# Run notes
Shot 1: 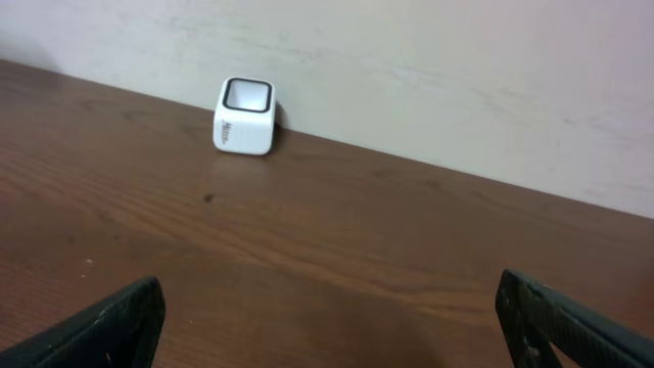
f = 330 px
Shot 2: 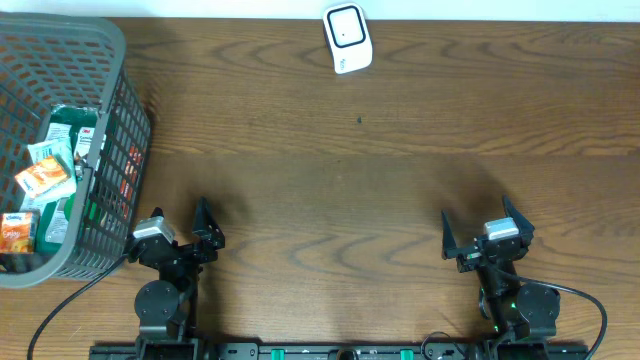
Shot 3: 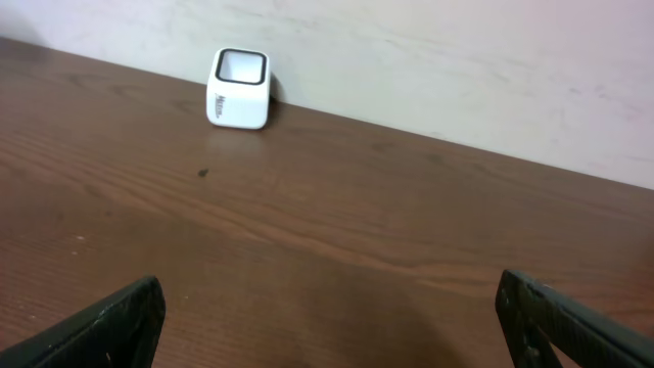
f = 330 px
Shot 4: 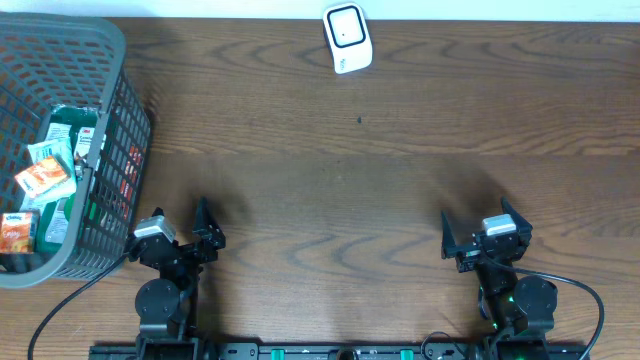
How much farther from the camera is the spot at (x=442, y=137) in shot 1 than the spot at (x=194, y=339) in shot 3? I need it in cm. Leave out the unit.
33.9

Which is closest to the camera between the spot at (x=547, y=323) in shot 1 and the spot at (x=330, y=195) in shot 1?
spot at (x=547, y=323) in shot 1

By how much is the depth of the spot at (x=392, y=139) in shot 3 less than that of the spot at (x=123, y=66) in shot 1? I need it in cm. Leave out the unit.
9.0

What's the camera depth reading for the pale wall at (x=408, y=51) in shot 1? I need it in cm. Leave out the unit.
51.9

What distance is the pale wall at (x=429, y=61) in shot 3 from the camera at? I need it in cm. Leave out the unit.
51.8

